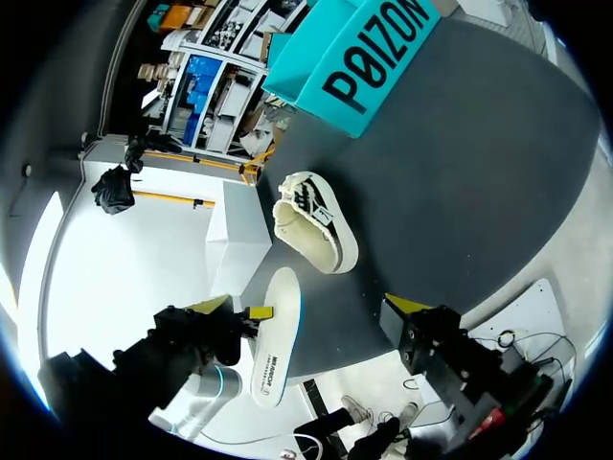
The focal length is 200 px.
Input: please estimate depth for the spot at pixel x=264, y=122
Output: I'd say 222.4 cm.
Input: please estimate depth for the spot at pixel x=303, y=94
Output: I'd say 26.8 cm.
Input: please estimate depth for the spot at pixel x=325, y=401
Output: I'd say 132.9 cm.
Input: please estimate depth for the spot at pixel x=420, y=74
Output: I'd say 24.7 cm.
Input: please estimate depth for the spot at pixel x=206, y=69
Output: I'd say 137.7 cm.
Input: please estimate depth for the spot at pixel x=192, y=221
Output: I'd say 188.9 cm.
